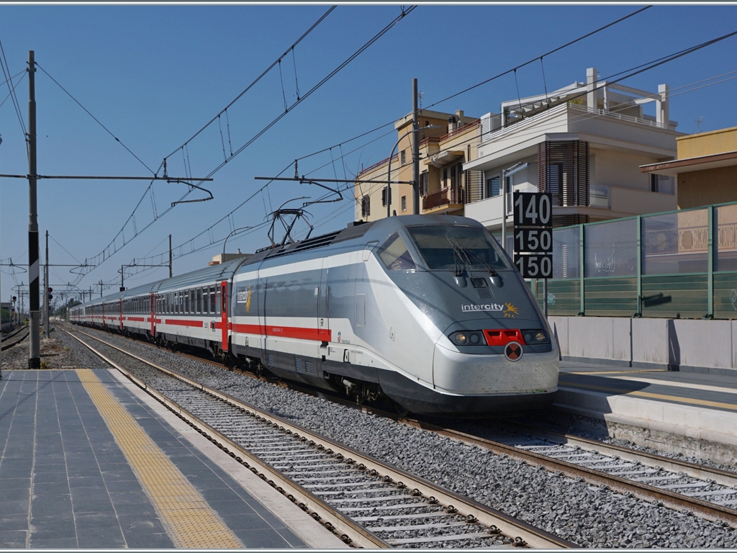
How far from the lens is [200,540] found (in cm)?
511

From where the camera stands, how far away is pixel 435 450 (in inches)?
353

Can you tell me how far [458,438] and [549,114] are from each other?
70.6 ft

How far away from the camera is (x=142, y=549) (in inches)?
193

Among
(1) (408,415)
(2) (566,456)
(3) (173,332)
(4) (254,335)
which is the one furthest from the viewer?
(3) (173,332)

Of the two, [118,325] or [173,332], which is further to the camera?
[118,325]

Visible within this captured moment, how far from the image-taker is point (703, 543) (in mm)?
5508

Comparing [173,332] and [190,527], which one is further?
[173,332]

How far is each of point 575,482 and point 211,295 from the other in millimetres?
17136

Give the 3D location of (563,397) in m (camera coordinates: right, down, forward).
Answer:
(3.04, 1.89, 11.07)

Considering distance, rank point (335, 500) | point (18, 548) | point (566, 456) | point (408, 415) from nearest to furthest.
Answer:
point (18, 548)
point (335, 500)
point (566, 456)
point (408, 415)

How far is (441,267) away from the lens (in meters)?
10.2

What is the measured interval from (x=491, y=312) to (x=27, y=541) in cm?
620

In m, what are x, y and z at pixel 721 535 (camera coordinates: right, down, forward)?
(2.80, 2.05, 5.61)

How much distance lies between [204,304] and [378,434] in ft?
49.1

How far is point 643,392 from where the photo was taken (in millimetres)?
11266

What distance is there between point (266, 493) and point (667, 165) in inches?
729

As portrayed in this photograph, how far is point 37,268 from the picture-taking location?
782 inches

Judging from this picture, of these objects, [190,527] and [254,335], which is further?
[254,335]

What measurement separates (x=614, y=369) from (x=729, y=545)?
33.8 feet

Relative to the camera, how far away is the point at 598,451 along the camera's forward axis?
8.86 meters

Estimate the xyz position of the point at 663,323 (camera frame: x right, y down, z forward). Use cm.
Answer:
(635, 101, 1524)

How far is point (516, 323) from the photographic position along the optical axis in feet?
31.3
